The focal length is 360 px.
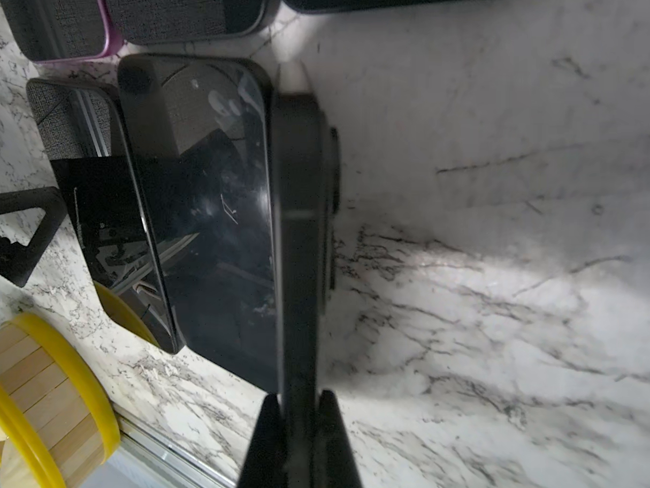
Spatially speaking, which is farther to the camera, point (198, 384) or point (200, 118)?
point (198, 384)

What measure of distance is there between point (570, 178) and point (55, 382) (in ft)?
1.233

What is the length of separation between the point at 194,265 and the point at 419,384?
10.6cm

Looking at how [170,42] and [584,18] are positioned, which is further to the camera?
[170,42]

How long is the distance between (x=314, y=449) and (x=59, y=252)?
24.7 centimetres

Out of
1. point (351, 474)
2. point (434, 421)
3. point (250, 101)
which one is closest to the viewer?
point (351, 474)

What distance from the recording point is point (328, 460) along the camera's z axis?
2.90 inches

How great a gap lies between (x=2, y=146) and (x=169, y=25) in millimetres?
188

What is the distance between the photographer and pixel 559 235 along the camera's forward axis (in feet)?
0.328

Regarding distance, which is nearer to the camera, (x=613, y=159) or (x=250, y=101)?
(x=613, y=159)

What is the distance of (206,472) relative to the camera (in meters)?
0.291

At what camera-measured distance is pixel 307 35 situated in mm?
101

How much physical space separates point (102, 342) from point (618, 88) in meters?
0.325

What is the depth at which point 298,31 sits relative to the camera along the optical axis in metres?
0.102

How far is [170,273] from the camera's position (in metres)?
0.175

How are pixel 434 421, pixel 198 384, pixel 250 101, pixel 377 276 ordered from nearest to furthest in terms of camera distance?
1. pixel 250 101
2. pixel 377 276
3. pixel 434 421
4. pixel 198 384

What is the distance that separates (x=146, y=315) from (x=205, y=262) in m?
0.076

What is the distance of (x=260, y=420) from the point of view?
0.084m

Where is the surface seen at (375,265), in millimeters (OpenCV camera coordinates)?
(17, 6, 130)

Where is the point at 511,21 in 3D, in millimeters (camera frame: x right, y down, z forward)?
(42, -47, 82)

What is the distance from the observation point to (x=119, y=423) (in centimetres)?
34.2

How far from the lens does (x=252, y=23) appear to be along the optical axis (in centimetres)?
9.9

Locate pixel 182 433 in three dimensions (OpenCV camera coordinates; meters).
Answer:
(-0.111, 0.135, 0.280)
